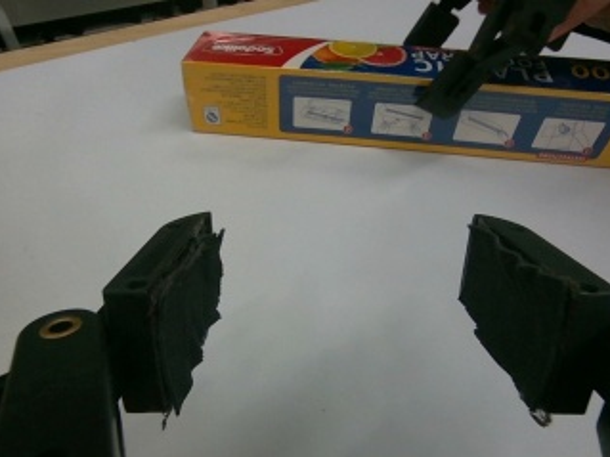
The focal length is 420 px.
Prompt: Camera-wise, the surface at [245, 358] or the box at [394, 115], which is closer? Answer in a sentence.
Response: In the depth comparison of the surface at [245, 358] and the box at [394, 115], the closer one is the surface at [245, 358].

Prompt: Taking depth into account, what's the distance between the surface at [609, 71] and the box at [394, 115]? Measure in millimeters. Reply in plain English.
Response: Straight-line distance, the surface at [609, 71] to the box at [394, 115]: 136 millimeters.

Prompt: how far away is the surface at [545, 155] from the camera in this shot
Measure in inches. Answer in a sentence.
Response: Looking through the camera, the surface at [545, 155] is about 11.0 inches away.

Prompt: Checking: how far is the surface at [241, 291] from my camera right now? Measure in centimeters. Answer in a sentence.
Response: In this image, the depth of the surface at [241, 291] is roughly 19.9 centimeters.

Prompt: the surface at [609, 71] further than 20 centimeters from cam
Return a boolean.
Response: true

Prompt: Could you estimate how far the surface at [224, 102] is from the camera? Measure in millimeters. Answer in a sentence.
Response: Relative to the camera, the surface at [224, 102] sits at a depth of 274 millimeters.

